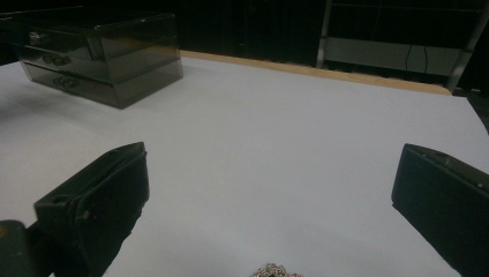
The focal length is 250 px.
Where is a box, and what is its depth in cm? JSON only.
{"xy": [99, 53], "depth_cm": 30.2}
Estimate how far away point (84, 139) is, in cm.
28.7
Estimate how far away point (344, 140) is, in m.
0.278
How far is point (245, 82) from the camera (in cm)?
41.6
